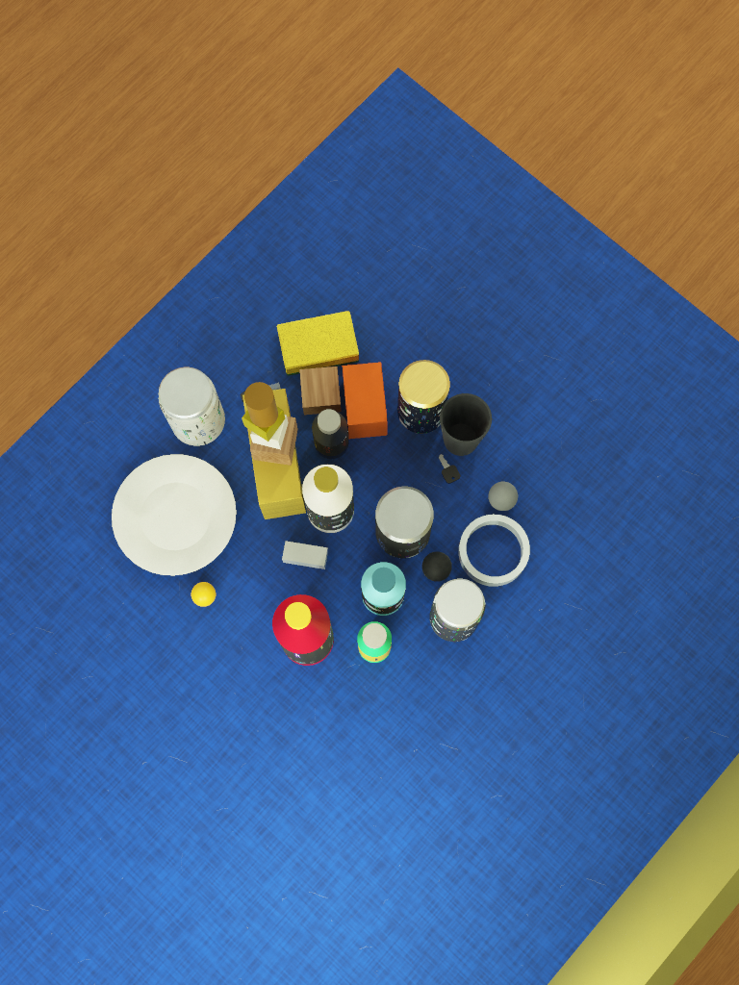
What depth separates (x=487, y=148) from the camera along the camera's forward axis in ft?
6.028

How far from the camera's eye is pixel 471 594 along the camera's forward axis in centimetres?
154.3

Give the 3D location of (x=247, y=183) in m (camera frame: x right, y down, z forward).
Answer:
(-0.248, -0.631, 2.561)

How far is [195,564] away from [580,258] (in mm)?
697

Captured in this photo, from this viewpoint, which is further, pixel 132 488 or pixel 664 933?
pixel 132 488

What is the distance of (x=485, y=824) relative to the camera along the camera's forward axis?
1.605 m

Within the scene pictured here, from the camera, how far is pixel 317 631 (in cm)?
149.3

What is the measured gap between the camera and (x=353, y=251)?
5.902ft

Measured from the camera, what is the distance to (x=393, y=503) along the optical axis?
1.595 metres

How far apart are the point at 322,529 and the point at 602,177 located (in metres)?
1.239

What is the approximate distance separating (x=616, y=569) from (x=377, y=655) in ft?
1.156

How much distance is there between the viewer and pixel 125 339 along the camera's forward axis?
1.768 m

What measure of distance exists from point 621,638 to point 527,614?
0.416 ft

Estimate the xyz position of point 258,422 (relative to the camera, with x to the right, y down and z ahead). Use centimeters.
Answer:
(-13.3, -8.3, 149.7)

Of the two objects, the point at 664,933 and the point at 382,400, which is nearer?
the point at 664,933

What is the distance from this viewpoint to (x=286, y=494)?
5.316 ft

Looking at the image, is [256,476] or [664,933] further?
[256,476]
